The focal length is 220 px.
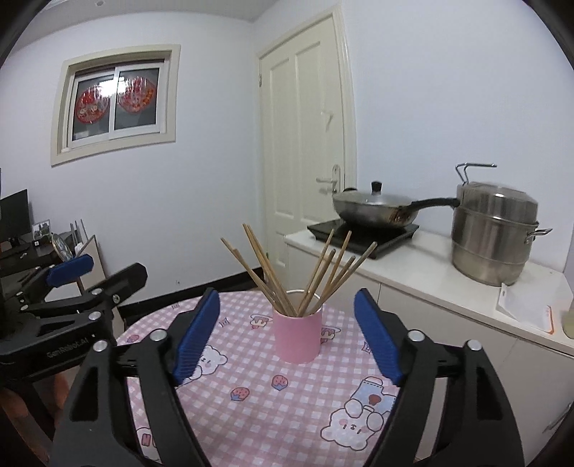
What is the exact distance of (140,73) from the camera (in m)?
1.10

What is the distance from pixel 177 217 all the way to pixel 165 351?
1.65 meters

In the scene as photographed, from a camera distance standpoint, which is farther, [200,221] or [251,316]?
[200,221]

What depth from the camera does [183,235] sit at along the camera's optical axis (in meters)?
1.57

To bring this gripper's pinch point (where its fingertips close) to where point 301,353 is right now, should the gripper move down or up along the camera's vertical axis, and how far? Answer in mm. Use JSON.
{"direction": "down", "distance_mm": 159}

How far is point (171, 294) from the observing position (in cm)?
159.1

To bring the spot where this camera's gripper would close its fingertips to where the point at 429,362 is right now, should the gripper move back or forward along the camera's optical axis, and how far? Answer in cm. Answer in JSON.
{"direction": "back", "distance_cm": 7.0}

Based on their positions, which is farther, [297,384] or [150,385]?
[297,384]

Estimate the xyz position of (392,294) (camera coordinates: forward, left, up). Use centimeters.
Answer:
(46.9, -25.2, -14.2)

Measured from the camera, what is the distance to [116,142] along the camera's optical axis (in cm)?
112.2

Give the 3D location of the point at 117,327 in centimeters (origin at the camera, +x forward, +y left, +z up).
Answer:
(107.7, 114.0, -63.1)

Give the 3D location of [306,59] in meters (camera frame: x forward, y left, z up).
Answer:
(1.091, -0.129, 1.110)

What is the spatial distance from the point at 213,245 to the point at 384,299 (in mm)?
1498

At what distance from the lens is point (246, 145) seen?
1.70 metres

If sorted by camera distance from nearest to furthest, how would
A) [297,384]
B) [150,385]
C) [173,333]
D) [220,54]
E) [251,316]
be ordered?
[150,385] < [173,333] < [297,384] < [251,316] < [220,54]

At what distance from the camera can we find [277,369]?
324 mm

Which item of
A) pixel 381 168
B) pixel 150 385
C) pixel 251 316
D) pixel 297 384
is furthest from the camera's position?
pixel 381 168

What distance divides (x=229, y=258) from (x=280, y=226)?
1.751 feet

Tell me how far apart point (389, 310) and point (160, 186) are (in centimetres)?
156.7

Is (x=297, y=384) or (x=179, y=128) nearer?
(x=297, y=384)

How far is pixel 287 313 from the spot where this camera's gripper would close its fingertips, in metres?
0.23

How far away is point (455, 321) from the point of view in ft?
1.10

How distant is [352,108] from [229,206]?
118.8 centimetres

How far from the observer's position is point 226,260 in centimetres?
183.3

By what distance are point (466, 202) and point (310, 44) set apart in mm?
1302

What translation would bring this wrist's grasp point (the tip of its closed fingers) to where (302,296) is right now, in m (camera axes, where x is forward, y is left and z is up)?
(0.242, -0.028, -0.071)

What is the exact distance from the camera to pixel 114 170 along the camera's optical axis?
3.810 feet
